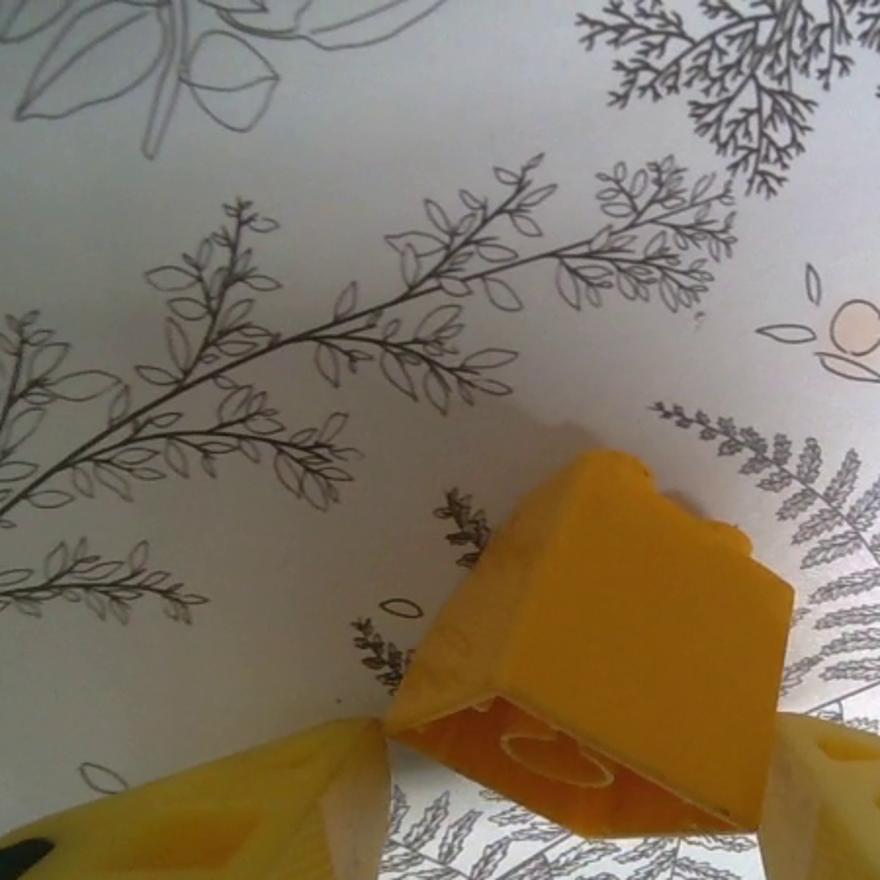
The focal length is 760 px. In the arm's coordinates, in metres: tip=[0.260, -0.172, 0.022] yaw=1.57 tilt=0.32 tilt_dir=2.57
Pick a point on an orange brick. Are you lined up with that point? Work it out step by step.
Orange brick: at (599, 656)
Spot straight below the gripper: (570, 749)
Offset right in the image ≈ 0.000 m
Offset up in the image ≈ 0.019 m
Image right, in the arm's axes = (cos(yaw), sin(yaw)) = (cos(1.57), sin(1.57)) = (0.001, 1.000)
Image up, in the arm's axes = (-sin(yaw), cos(yaw)) = (-1.000, 0.001)
Move = offset right · image right + offset up · image up = 0.000 · (0.001, 1.000) + 0.019 · (-1.000, 0.001) = (-0.019, 0.000) m
Target = tip + move = (0.260, -0.172) + (-0.019, 0.000) = (0.241, -0.172) m
Distance to move = √((-0.019)² + 0.000²) = 0.019 m
Lined up (within 0.02 m)? 0.019 < 0.02, so yes
